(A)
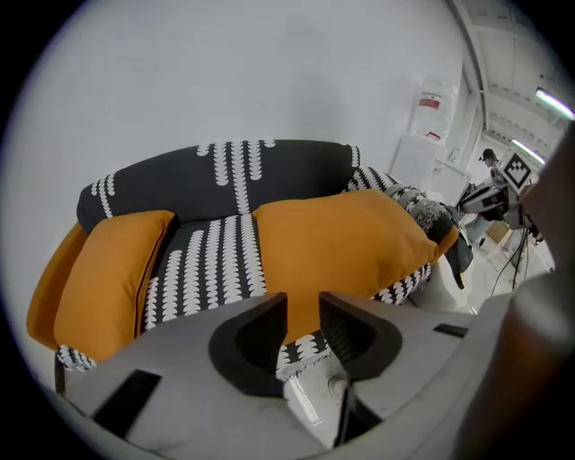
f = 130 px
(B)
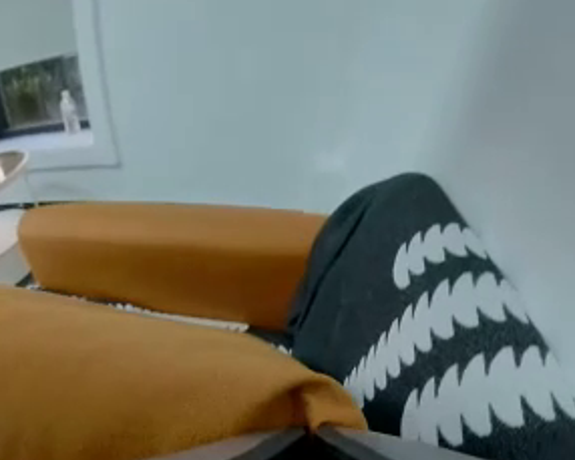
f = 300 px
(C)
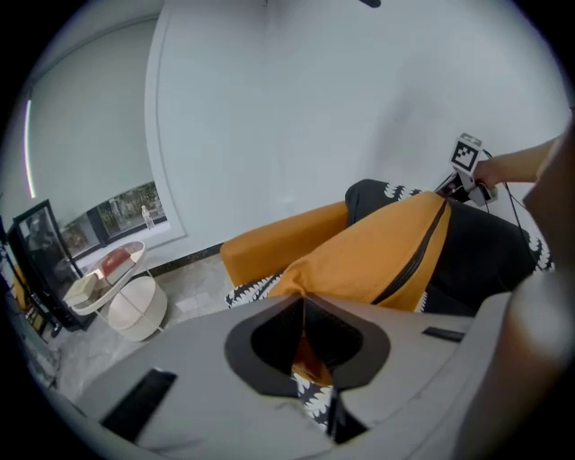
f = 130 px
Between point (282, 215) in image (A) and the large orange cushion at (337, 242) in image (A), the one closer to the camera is the large orange cushion at (337, 242) in image (A).
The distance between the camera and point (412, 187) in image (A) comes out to 0.465 m.
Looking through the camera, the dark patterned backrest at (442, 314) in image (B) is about 0.184 m away.
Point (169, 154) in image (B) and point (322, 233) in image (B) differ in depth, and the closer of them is point (322, 233) in image (B).
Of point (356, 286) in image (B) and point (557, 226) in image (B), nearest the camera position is point (557, 226) in image (B).
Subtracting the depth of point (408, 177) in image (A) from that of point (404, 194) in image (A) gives -0.279 m.
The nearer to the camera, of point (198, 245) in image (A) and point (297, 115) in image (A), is point (198, 245) in image (A).
